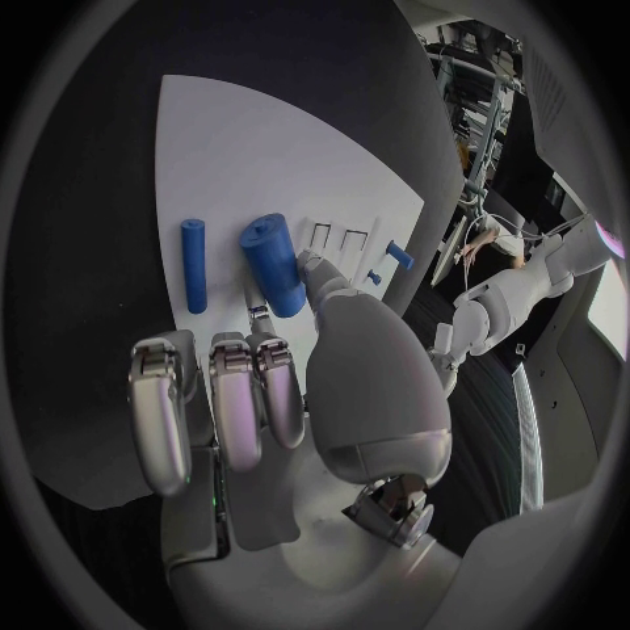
**the fat blue plastic cylinder, width**
1.3 inches

**Tell me how far into the scene the white task board sits, measured from the camera.**
3.4 inches

